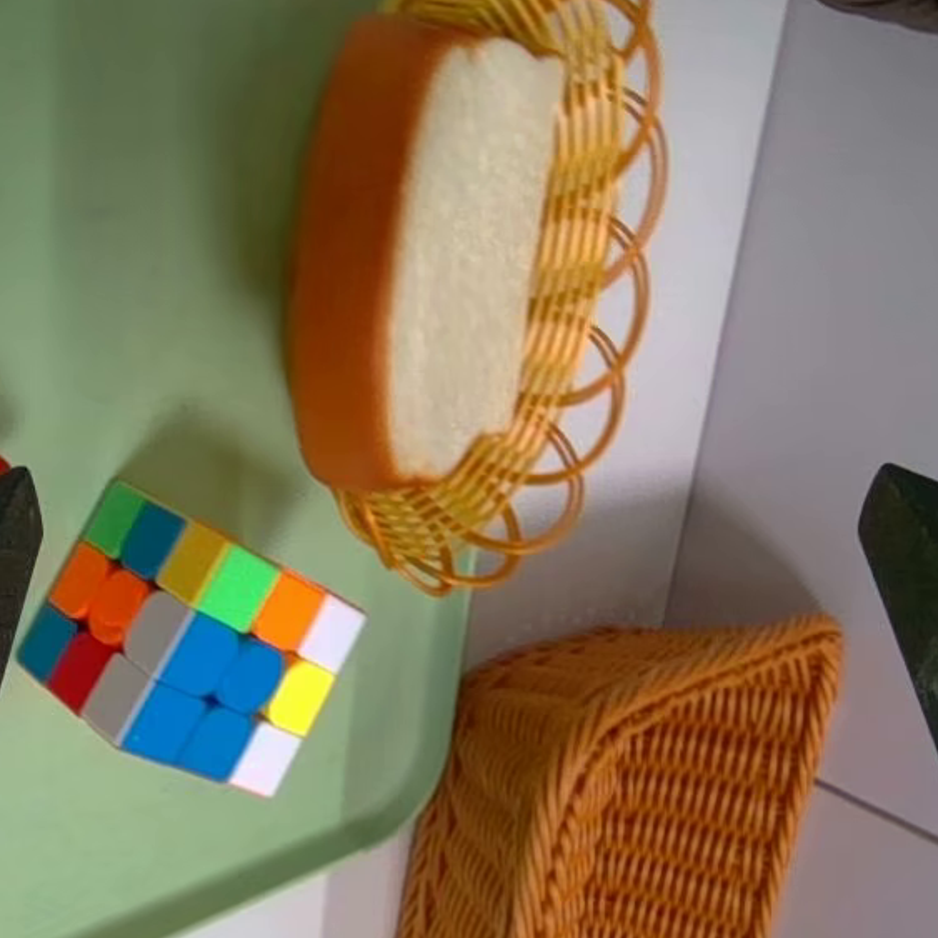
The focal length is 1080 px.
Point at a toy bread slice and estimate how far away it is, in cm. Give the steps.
Pixel: (429, 259)
Edges: (378, 491), (448, 28)
Apparent size = √((448 − 378)² + (491 − 28)²) = 468 px
Physical size ≈ 9.2 cm
Distance from the camera = focal length × physical size / apparent size = 1080 × 9.2 / 468 = 21.2 cm
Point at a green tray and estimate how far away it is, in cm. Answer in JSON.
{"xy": [79, 142], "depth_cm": 25.4}
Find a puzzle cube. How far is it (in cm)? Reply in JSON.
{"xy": [187, 642], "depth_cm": 25.2}
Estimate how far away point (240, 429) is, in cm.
31.2
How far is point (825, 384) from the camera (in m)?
0.447
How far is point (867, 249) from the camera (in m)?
0.426
